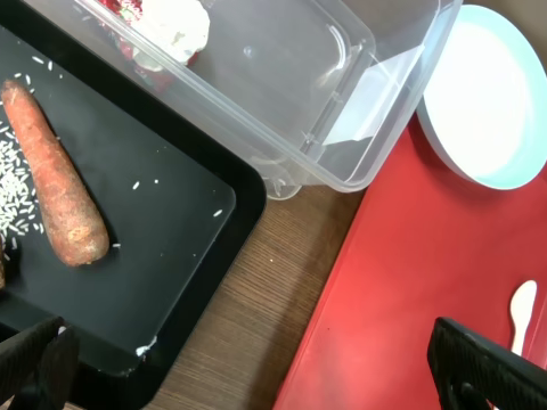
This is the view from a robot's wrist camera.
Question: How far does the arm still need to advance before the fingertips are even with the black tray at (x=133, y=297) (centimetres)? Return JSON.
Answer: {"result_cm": 14}

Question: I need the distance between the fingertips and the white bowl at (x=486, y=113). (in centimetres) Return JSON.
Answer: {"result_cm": 40}

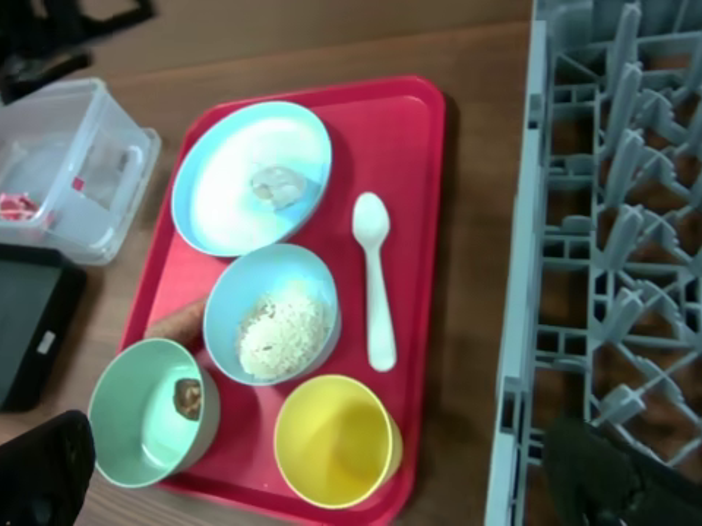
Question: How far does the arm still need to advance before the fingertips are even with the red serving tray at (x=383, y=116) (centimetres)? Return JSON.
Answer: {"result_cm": 43}

